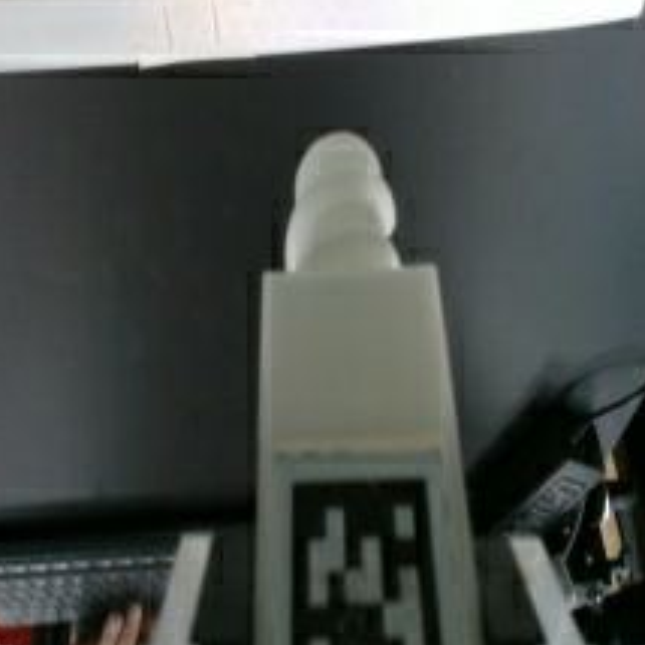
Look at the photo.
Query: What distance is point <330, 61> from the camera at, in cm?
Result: 24.6 centimetres
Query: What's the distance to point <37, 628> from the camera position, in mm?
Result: 616 millimetres
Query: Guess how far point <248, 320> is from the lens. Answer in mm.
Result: 345 millimetres
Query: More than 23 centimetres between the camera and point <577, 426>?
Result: yes
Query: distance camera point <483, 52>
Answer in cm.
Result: 24.8 centimetres
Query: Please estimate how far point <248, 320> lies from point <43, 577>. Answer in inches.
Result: 13.4 inches
